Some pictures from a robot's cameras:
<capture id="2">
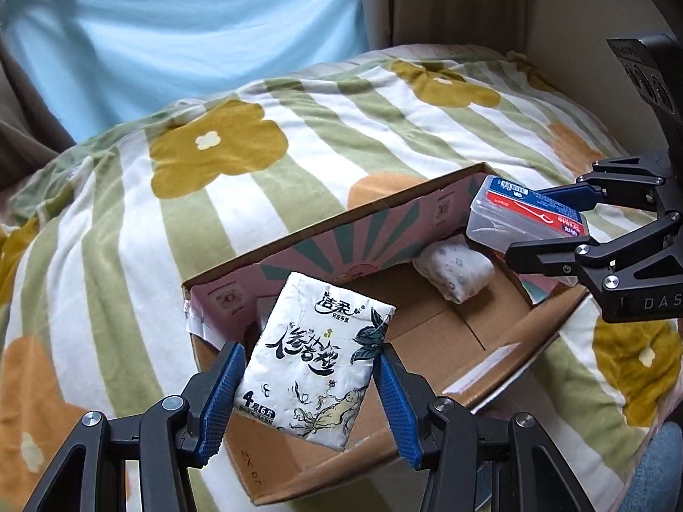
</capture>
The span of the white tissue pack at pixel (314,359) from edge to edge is 5 centimeters.
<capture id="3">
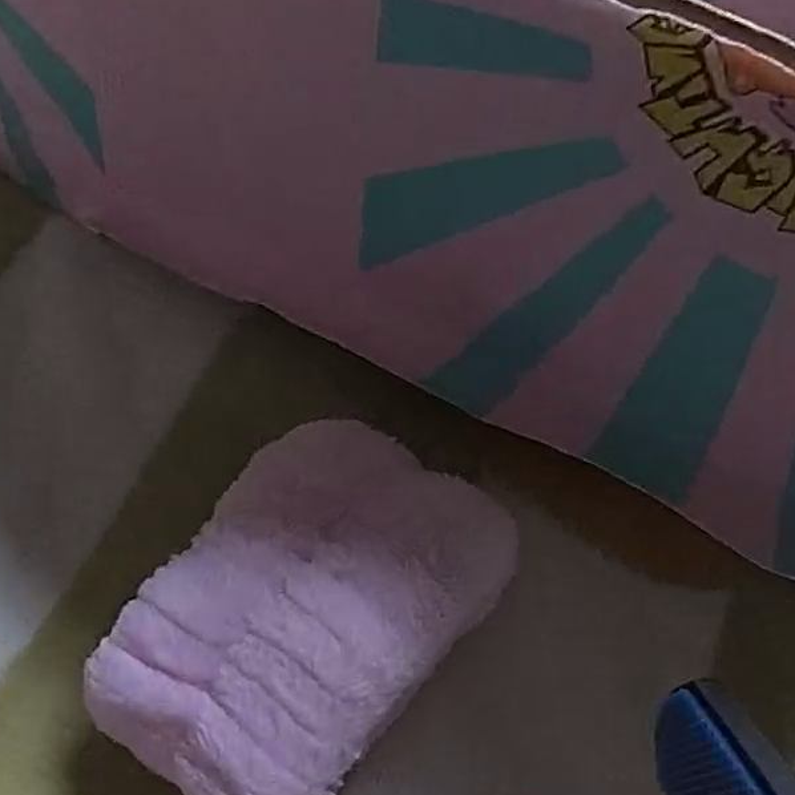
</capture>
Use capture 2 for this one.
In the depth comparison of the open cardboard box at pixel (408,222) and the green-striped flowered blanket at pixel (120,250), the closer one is the open cardboard box.
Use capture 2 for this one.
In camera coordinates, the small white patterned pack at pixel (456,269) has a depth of 25 centimeters.
